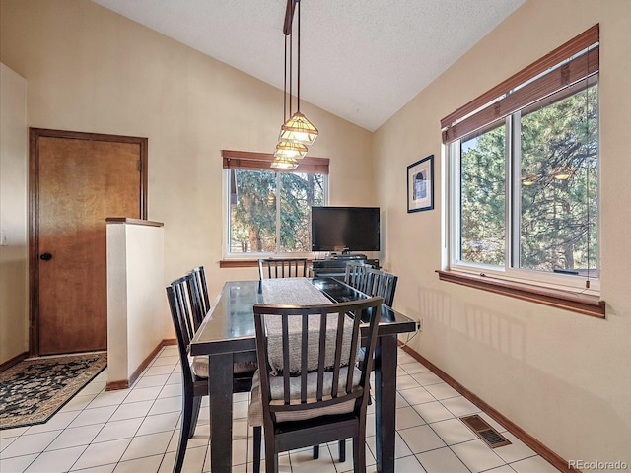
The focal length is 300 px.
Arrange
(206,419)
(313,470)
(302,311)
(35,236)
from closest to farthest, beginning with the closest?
(302,311) < (313,470) < (206,419) < (35,236)

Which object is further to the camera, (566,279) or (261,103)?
(261,103)

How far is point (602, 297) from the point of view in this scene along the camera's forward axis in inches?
53.9

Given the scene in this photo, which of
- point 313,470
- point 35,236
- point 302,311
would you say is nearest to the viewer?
point 302,311

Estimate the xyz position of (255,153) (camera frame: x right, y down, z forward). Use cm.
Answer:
(-71, -99, 351)

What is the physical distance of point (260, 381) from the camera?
1.14 m

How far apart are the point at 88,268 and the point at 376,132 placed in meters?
3.63

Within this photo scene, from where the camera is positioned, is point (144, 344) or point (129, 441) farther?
point (144, 344)

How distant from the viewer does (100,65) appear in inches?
122

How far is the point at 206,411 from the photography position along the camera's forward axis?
205 cm

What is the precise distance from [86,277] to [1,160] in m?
1.25

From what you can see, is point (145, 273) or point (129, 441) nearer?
point (129, 441)

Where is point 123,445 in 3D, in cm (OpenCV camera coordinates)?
(-111, 121, 171)

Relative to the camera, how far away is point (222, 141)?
11.2 ft

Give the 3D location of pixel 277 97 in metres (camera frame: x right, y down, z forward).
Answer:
(-0.46, -1.69, 3.58)

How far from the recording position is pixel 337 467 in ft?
5.11

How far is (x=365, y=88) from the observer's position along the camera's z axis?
301 cm

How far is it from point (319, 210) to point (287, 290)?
147cm

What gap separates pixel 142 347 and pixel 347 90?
3.23 m

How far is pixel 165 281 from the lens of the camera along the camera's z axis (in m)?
3.29

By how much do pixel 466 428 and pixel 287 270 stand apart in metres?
2.29

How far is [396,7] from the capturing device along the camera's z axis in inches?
78.7

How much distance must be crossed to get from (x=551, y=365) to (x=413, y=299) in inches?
56.3
